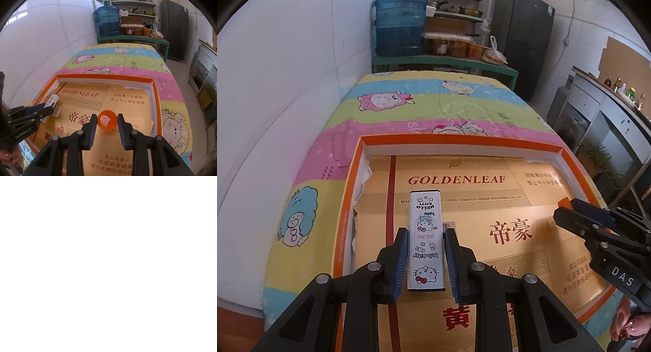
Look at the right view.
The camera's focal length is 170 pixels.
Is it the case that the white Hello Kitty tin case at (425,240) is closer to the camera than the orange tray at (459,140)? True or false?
True

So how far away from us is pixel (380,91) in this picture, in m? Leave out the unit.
0.369

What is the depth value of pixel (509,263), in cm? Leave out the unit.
13.1

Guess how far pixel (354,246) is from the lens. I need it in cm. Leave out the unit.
12.6

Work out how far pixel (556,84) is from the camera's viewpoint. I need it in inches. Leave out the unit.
58.4

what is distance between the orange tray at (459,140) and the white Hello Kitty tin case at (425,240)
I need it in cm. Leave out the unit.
13.0

